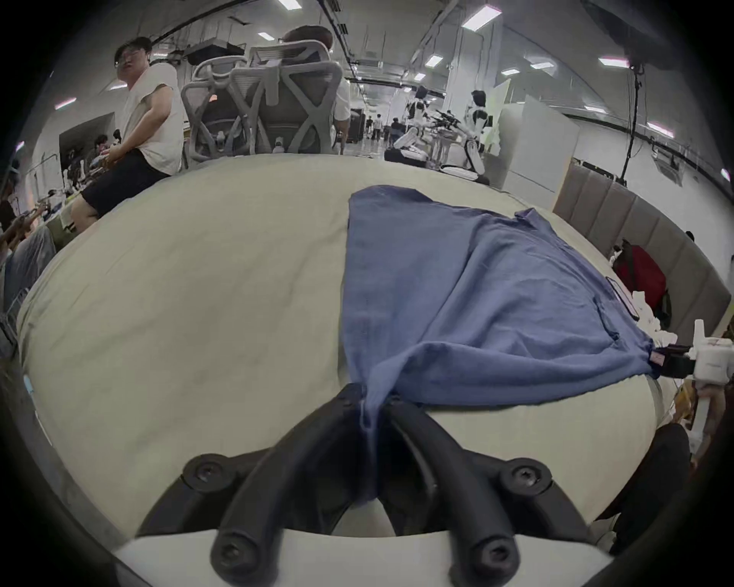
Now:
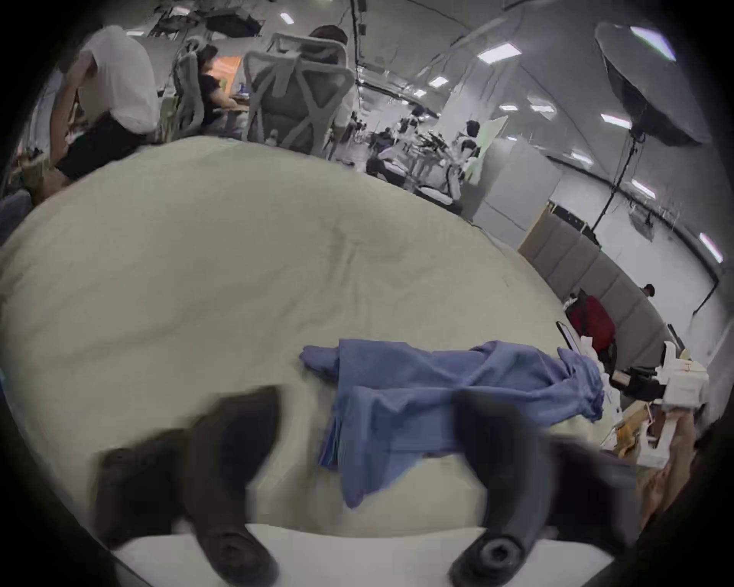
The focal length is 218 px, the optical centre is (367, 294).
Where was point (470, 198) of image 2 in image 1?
[495, 170]
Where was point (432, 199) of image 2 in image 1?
[456, 176]
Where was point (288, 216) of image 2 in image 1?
[291, 204]
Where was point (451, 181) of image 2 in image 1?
[471, 156]
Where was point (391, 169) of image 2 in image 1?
[409, 156]
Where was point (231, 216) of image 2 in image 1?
[234, 214]
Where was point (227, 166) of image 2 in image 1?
[234, 177]
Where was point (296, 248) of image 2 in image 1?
[296, 229]
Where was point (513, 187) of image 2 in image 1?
[535, 150]
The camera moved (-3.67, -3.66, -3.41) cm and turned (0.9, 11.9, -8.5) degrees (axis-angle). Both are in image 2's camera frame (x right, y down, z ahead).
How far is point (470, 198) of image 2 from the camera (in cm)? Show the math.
Same point in image 1: (495, 170)
Lens distortion: too large to triangulate
Depth by eye ≈ 308.6 cm
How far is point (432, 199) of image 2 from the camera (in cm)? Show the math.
Same point in image 1: (456, 176)
Lens distortion: too large to triangulate
Depth by eye ≈ 267.9 cm
